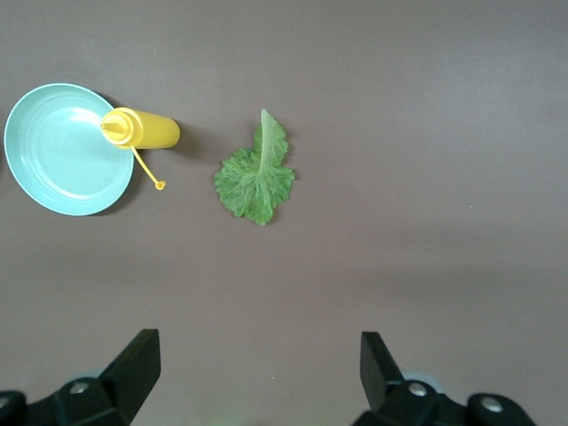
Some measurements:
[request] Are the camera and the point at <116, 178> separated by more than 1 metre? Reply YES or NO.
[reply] NO
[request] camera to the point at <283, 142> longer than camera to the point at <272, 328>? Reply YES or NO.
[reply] NO
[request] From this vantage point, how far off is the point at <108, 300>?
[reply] 0.598 metres
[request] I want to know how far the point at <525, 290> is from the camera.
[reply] 0.573 metres
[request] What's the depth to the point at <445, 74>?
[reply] 0.507 metres
